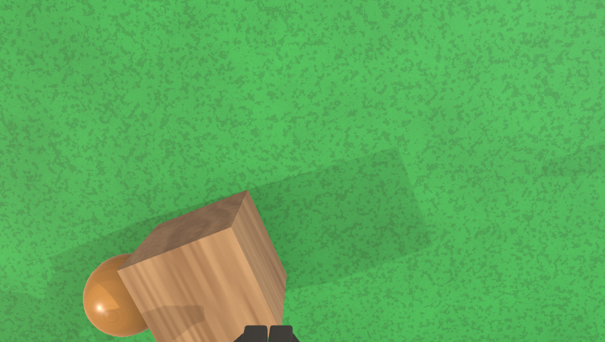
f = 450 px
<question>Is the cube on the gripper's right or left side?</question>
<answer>Left, I think.</answer>
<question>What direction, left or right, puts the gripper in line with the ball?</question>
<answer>The answer is left.</answer>
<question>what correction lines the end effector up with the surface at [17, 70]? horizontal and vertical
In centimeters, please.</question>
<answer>I'd say 12.7cm to the left and 8.2cm up.</answer>
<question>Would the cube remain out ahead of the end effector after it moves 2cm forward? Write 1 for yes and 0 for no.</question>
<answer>1</answer>
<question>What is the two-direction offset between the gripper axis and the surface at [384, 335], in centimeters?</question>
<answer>5.6cm to the right and 6.3cm down, roughly.</answer>
